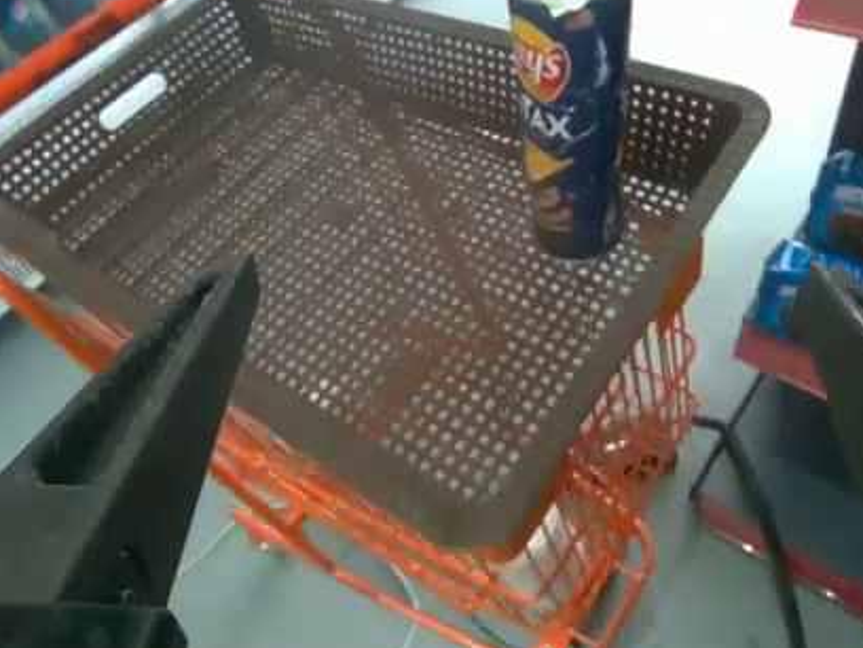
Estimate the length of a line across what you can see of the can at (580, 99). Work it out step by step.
True size ≈ 5.9 cm
Edge pixels: (521, 99), (625, 99)
Apparent size = 625 − 521 = 104 px
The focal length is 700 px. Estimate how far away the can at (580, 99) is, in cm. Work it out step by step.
Distance = focal length × true size / apparent size = 700 × 5.9 / 104 = 39.7 cm
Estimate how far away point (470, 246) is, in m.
0.53
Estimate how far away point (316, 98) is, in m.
0.64
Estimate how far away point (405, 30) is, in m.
0.58
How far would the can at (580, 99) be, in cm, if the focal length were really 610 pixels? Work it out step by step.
Distance = focal length × true size / apparent size = 610 × 5.9 / 104 = 34.6 cm
